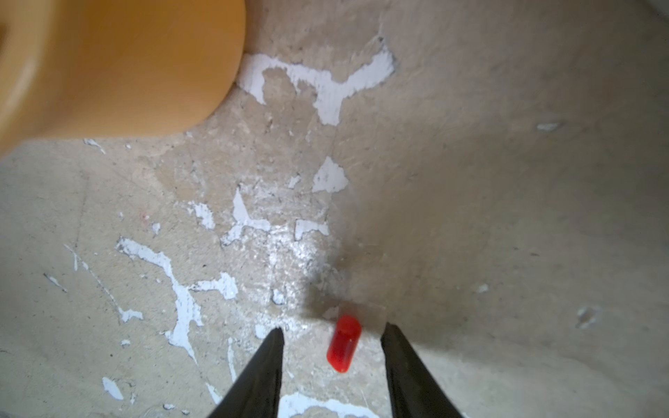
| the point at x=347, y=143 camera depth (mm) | 93 |
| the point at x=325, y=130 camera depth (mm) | 94 |
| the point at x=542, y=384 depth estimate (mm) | 99 |
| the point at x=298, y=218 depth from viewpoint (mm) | 103 |
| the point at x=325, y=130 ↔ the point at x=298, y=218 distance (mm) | 37 |
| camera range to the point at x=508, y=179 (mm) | 86 |
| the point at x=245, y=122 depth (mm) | 99 |
